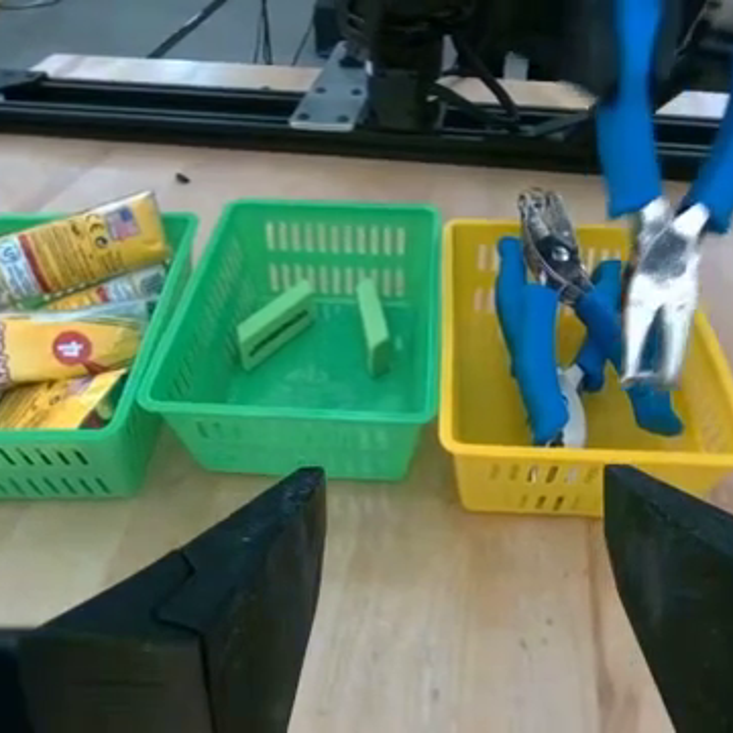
Operator: Which direction, left or right, aligns the end effector with the yellow bin seen at (526, 479)? Answer in a sentence.
Robot: For alignment with the yellow bin seen at (526, 479), the direction of travel is right.
Operator: How far ahead of your fingertips is the eraser seen at (282, 318), counting only the way the gripper faces (meters)? Answer in a sentence.
Robot: In the pointing direction, the distance still to close between the jaws and the eraser seen at (282, 318) is 0.234 m.
Operator: Please find the distance between the green bin seen at (296, 414) and the gripper's fingertips. [meters] Answer in a sentence.
Robot: Distance from the claw tips to the green bin seen at (296, 414) is estimated at 0.141 m.
Operator: How far does the TCP still need to travel forward to reach the level of the yellow bin seen at (526, 479) (meters)? Answer in a sentence.
Robot: Projected onto the approach axis, the distance from the fingertips to the yellow bin seen at (526, 479) comes to 0.125 m.
Operator: The eraser seen at (282, 318) is on the left or the right of the end effector? Answer in a sentence.
Robot: Horizontally, the eraser seen at (282, 318) is offset from the gripper to the left.
